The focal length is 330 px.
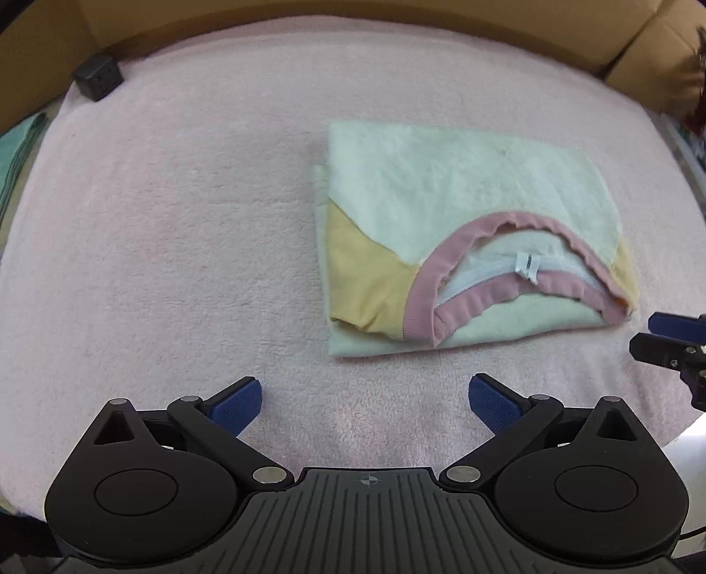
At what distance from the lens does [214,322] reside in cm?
16.6

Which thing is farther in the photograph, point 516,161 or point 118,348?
point 516,161

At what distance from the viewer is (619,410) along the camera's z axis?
7.3 cm

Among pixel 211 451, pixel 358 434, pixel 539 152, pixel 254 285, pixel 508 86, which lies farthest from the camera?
pixel 508 86

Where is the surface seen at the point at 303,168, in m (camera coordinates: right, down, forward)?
(-0.042, -0.084, 0.201)

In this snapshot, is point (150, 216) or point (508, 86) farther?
point (508, 86)

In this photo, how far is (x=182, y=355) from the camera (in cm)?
15.9

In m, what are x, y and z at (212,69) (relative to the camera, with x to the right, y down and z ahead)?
(-0.145, -0.214, 0.227)

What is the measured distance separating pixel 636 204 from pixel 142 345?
0.42 meters

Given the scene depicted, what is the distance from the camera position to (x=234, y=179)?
19.4cm

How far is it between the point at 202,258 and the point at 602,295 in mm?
252

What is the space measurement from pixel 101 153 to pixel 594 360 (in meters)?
0.41

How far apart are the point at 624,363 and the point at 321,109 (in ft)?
0.95

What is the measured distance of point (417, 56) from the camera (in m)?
0.25

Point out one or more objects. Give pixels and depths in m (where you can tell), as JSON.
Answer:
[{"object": "pink blanket", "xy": [177, 228], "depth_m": 0.180}, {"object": "black cube", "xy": [99, 77]}, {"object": "folded sweatshirt", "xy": [445, 213], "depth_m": 0.179}]

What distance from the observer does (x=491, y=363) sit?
0.559 ft

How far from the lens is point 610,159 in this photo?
0.817 ft

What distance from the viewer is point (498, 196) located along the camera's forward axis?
186mm
